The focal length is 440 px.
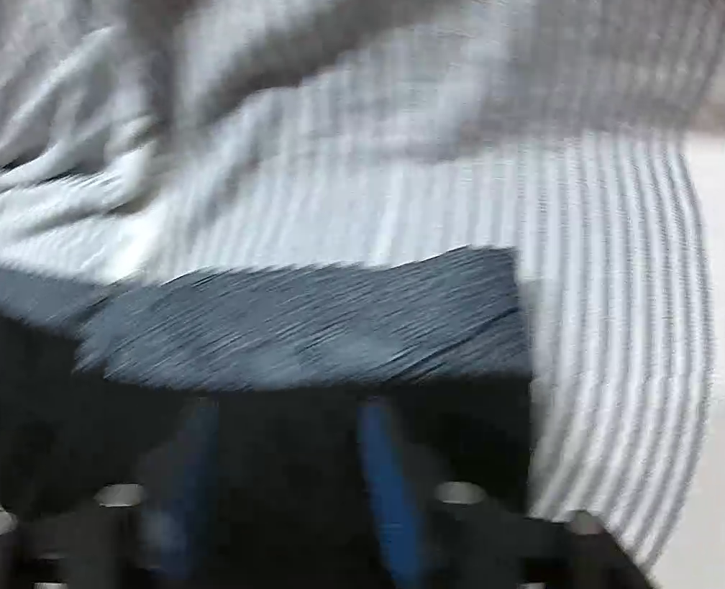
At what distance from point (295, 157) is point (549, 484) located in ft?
0.732

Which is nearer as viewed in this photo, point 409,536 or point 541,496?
point 409,536

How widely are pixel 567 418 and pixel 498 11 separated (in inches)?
7.45

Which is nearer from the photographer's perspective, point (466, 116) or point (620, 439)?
point (620, 439)

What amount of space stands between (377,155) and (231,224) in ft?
0.327

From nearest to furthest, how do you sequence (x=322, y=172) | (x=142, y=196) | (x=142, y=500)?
(x=142, y=500), (x=322, y=172), (x=142, y=196)

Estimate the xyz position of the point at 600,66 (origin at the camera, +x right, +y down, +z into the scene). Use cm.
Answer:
(12.8, -11.4, 18.3)

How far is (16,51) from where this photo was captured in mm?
219

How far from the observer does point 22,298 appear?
28.2 centimetres

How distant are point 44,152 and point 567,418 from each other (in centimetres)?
41.9

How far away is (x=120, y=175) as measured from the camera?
285 mm

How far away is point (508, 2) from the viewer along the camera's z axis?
166 millimetres

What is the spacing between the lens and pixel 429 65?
20.4cm

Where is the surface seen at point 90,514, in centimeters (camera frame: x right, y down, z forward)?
(-4.9, 4.2, 6.4)

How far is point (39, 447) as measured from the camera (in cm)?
23.1

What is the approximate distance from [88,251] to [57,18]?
0.185 meters

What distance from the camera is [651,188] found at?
213 mm

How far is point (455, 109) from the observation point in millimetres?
216

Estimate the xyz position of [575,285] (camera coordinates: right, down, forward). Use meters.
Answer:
(0.108, -0.004, 0.205)

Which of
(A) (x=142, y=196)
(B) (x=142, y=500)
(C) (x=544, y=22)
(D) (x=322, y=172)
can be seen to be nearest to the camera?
(B) (x=142, y=500)

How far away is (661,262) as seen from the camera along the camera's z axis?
7.82 inches

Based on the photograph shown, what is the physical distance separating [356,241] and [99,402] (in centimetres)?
18.6
